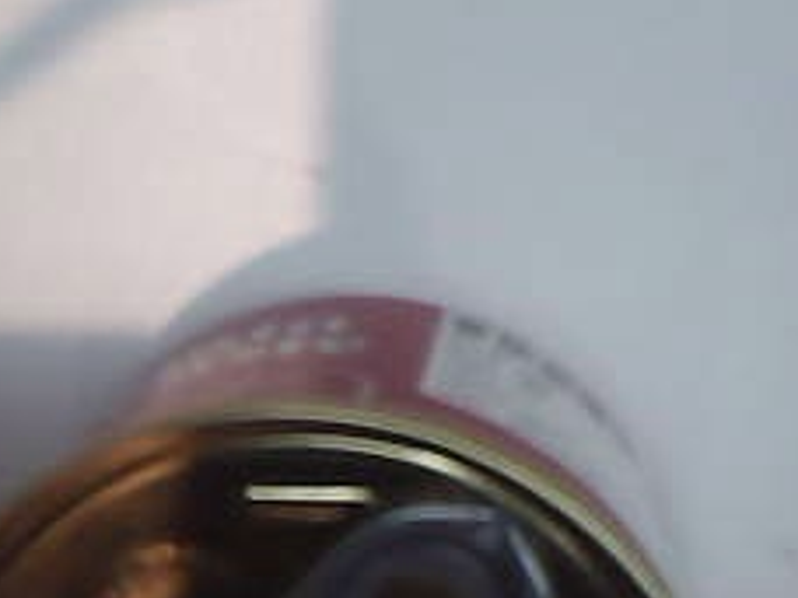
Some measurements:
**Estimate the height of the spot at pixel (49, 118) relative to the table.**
0 millimetres

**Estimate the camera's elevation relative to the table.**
127 millimetres

